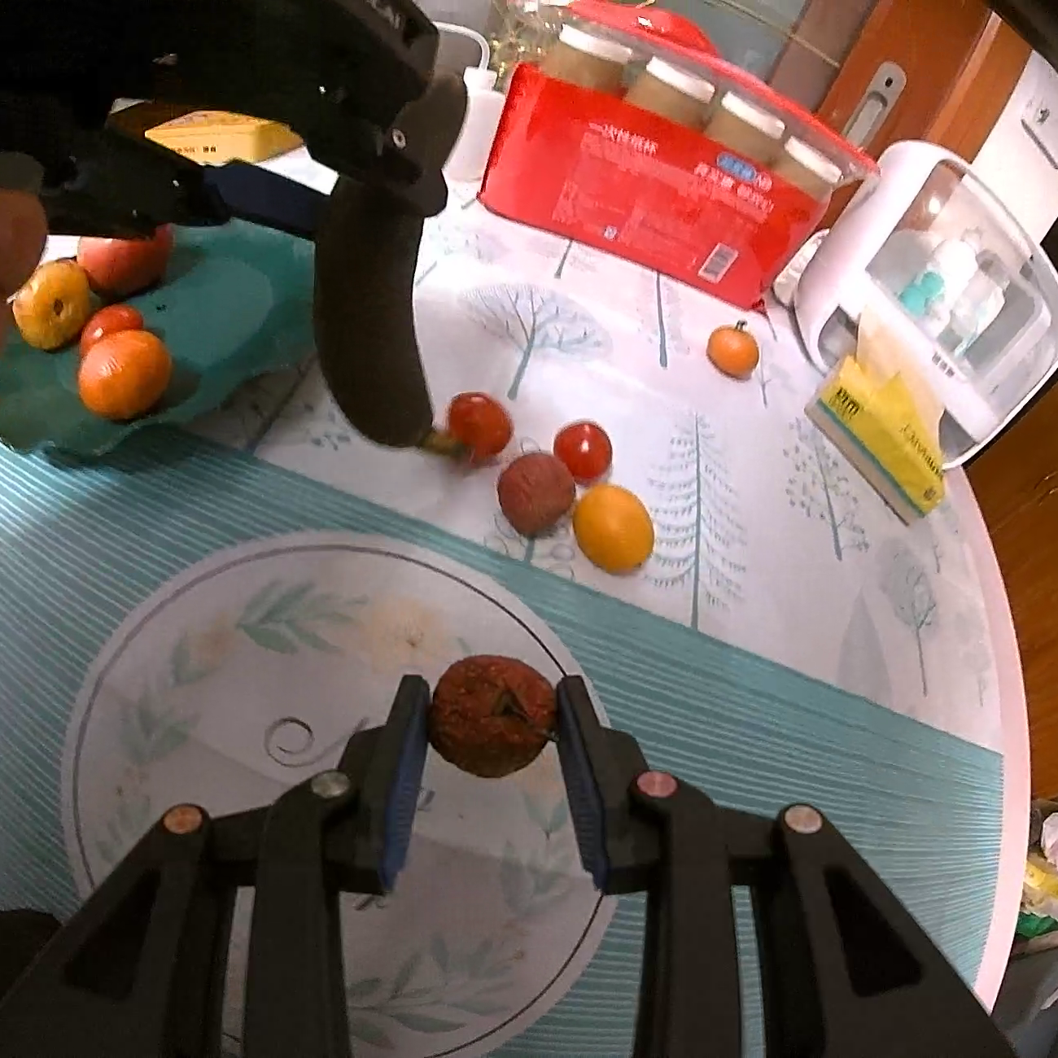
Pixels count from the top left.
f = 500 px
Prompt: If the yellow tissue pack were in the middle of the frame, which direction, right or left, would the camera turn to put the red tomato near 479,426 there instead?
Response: left

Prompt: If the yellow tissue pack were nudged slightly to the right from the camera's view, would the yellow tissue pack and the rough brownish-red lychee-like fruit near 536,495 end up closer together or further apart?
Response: further apart

